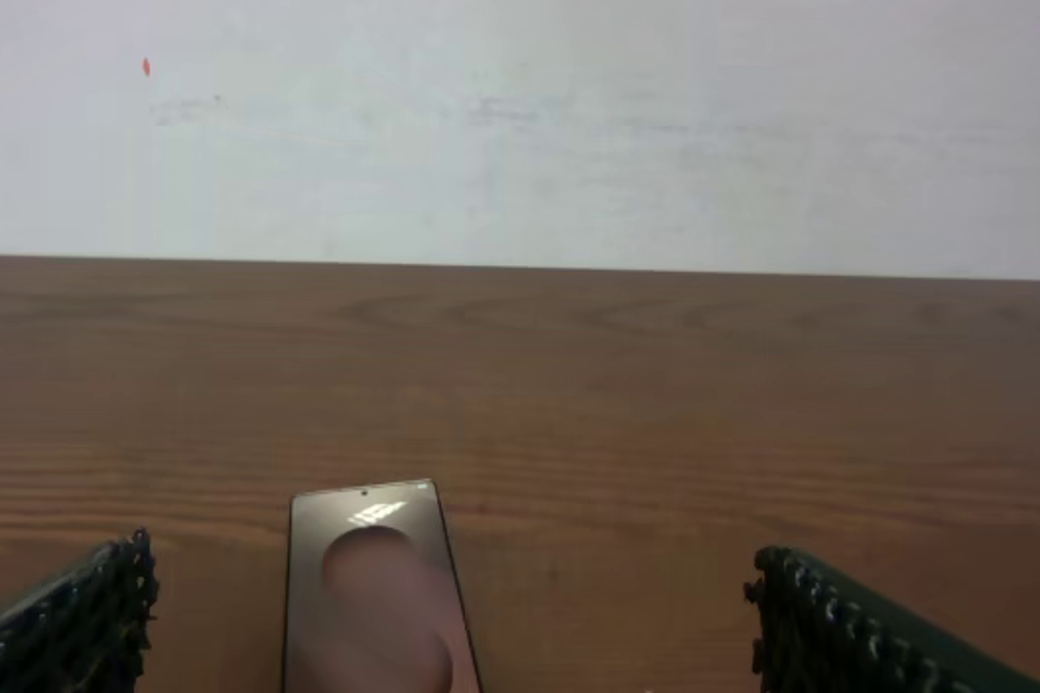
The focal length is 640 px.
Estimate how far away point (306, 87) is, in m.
0.54
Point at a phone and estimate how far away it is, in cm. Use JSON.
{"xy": [379, 648], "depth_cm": 25.9}
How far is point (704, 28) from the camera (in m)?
0.54
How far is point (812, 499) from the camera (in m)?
0.37
